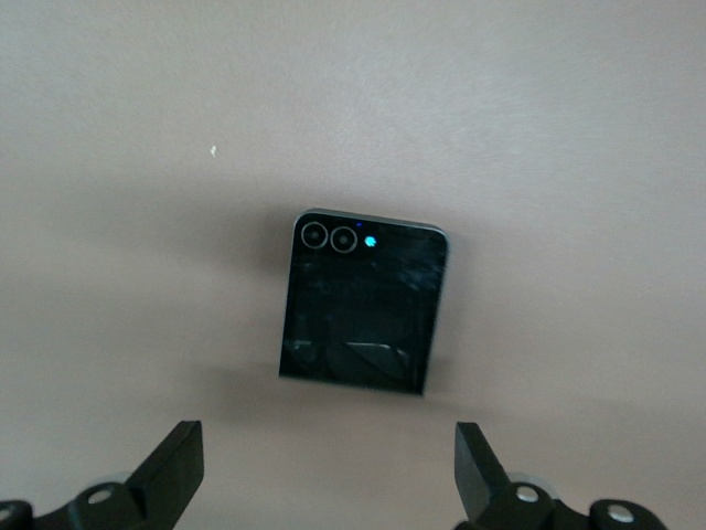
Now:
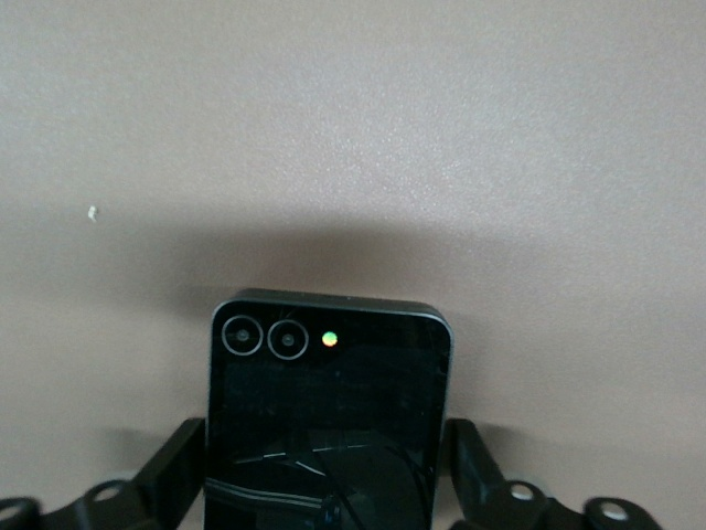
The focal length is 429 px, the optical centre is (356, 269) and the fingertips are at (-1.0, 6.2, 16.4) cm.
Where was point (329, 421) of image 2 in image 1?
[366, 296]
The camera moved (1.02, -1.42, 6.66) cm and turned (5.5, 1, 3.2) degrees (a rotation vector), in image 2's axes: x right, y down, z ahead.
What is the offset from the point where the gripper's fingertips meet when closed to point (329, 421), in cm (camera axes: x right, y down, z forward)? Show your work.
Match in image 1: (366, 296)
Lens distortion: small
Corrected for the turn = (366, 296) rotated by (-5.5, -1, -3.2) degrees = (361, 337)
Parallax in y = 337 − 421 = -84 px
Pixels from centre = 337 − 269 = 68 px
Depth = (focal length × move down − pixels from centre × move ahead) / parallax = (429 × (-1.42) − 68 × 6.66) / (-84) = (-609.18 − 452.88) / (-84) = -1062.06 / (-84) = 12.6 cm
Right of the camera = (x − centre x) × depth / focal length = (329 − 356) × 12.6 / 429 = -0.8 cm
Down from the camera = (y − centre y) × depth / focal length = (421 − 269) × 12.6 / 429 = 4.5 cm
Offset = (right, down, depth) − fingertips = (-0.8, 4.5, 12.6) − (-1.0, 6.2, 16.4) = (0.2, -1.7, -3.8) cm
Between the fingers? no
